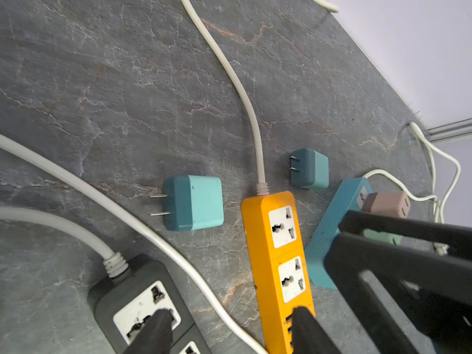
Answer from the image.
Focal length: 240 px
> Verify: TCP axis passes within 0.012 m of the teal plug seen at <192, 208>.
no
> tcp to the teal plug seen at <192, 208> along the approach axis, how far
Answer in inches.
It's 4 in.
